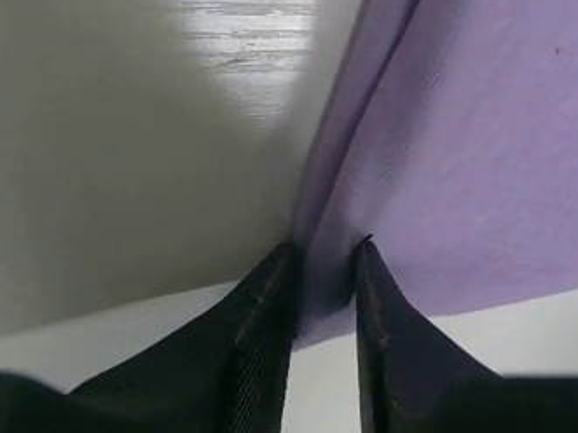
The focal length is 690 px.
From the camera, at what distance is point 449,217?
156mm

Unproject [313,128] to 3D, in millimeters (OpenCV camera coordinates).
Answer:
(5, -16, 127)

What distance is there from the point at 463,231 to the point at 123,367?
0.327ft

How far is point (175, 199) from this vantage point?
0.403 feet

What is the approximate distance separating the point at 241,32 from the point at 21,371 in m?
0.076

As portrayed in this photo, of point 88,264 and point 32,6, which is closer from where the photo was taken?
point 32,6

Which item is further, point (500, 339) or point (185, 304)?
point (500, 339)

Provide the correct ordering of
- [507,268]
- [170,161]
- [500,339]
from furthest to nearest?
[500,339], [507,268], [170,161]

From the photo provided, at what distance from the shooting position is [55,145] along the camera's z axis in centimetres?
10.4

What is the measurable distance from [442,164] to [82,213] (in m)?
0.072

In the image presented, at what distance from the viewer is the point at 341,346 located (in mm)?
186

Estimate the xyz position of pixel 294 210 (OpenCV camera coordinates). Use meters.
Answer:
(0.001, -0.001, 0.140)

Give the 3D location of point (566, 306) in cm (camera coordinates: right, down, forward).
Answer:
(10.6, 3.4, 25.5)

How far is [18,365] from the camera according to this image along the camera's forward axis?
13.1cm

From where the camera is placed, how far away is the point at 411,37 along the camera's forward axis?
0.118 meters

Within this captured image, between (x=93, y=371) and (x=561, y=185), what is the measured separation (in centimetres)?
11.7

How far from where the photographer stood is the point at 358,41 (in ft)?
0.385

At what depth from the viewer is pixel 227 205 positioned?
130 mm

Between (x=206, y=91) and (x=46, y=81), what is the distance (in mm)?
25

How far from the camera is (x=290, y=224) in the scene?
0.468 feet

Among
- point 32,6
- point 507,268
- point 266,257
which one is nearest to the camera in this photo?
point 32,6
